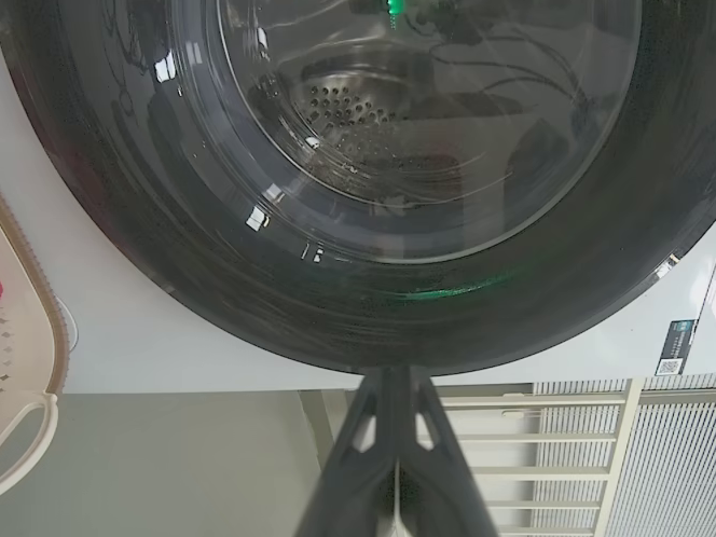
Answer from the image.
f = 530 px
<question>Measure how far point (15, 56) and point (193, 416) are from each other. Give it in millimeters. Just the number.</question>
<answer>806</answer>
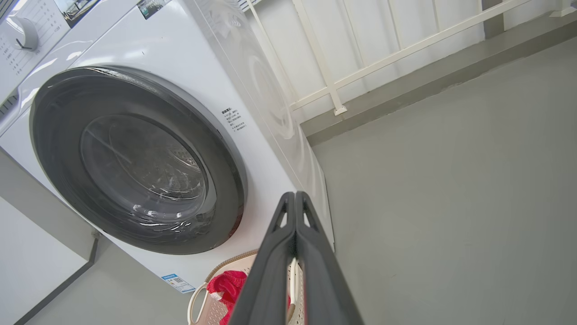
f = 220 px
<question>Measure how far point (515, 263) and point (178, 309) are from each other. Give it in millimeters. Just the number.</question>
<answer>1031</answer>
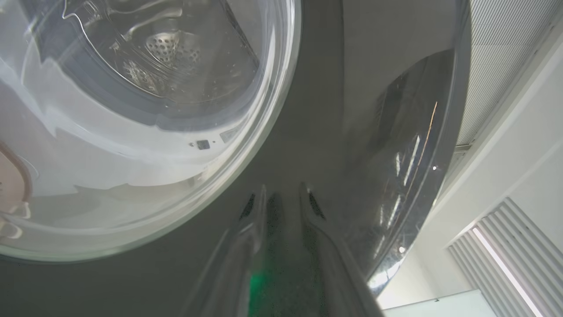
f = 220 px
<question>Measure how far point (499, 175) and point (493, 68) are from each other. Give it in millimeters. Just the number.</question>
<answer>862</answer>
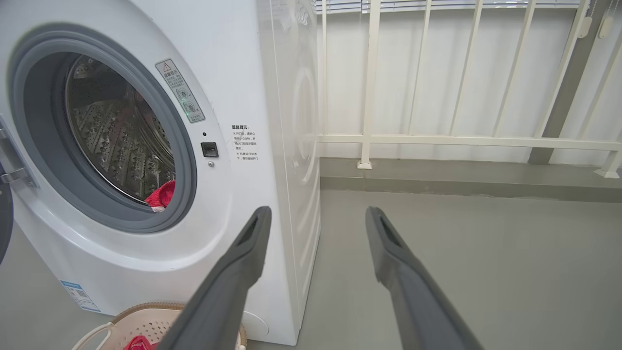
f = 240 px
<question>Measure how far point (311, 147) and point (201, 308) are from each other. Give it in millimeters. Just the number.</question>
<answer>580</answer>
